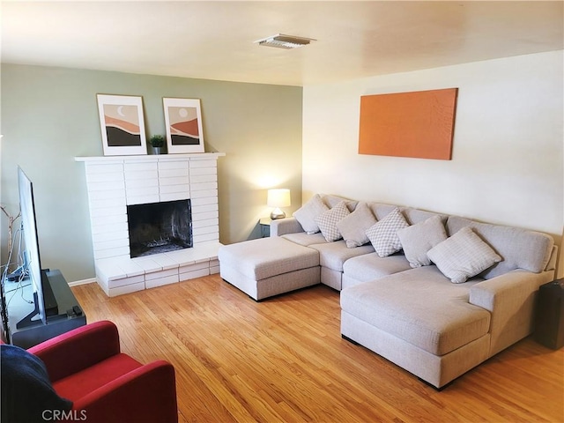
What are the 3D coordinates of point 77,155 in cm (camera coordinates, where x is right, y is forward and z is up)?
(-210, 414, 57)

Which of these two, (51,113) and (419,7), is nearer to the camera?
(419,7)

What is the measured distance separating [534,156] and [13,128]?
4.65 meters

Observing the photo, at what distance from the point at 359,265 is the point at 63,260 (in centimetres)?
305

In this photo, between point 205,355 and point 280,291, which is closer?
point 205,355

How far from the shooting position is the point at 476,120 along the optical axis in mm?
3768

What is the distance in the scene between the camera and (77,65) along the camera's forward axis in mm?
3836

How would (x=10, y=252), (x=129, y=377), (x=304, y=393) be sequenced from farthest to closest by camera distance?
(x=10, y=252)
(x=304, y=393)
(x=129, y=377)

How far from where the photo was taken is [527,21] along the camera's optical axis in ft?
7.53

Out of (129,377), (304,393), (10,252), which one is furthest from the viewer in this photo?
(10,252)

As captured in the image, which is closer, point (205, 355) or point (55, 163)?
point (205, 355)

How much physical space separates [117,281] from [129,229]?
776mm

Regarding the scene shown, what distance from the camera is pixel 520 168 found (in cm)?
350

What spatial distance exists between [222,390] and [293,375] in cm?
49

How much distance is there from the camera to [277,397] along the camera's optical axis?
2537mm

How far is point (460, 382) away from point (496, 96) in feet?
8.03

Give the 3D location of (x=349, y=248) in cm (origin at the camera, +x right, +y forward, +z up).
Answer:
(71, 429, -40)

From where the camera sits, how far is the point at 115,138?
4324 millimetres

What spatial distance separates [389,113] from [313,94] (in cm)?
140

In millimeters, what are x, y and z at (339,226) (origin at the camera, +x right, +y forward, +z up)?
(643, 4508, -172)

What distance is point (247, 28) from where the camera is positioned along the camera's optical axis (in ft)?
7.85

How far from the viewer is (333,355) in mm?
3002

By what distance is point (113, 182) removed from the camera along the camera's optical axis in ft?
14.1
